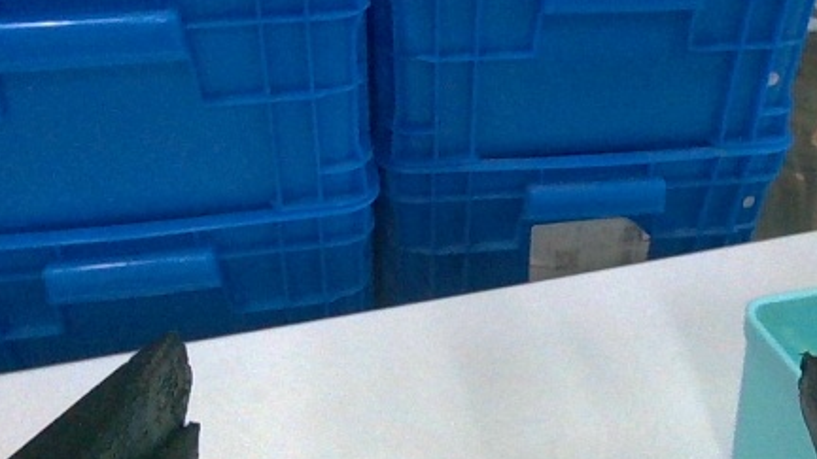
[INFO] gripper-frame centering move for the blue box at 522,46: right 2 inches; down 5 inches
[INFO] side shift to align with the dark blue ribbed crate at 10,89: left 9 inches
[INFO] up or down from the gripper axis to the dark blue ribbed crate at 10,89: down
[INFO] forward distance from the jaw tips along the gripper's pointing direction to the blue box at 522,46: 16 inches
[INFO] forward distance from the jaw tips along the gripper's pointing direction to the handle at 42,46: 12 inches
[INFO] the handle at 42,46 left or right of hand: left
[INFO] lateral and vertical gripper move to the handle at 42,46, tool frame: left 8 inches; down 3 inches
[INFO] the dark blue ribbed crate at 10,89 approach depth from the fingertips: 12 inches
